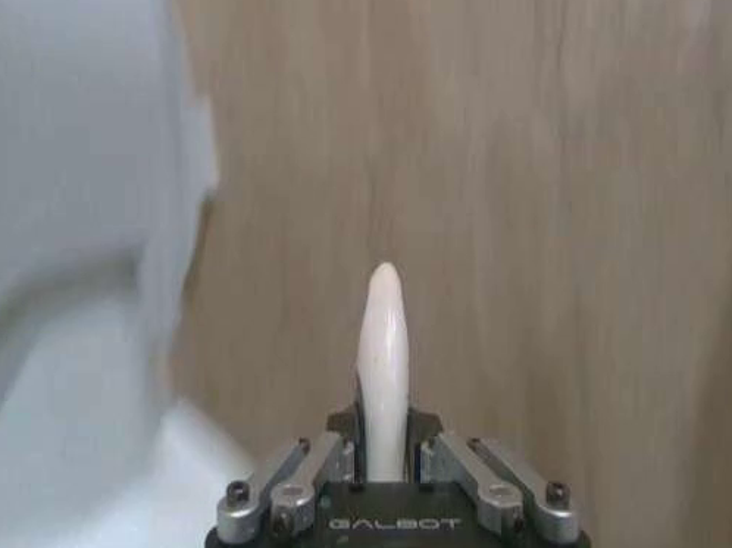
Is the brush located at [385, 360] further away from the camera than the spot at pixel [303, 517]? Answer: yep
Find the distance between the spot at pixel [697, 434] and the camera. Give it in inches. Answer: 14.8in from the camera.
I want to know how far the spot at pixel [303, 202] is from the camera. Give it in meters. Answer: Somewhere near 0.477m.
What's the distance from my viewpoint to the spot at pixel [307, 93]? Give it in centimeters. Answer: Somewhere near 46.6cm.
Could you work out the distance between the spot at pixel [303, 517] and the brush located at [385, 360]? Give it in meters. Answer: approx 0.069m
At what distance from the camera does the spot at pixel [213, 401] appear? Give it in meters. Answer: It's 0.532m away.
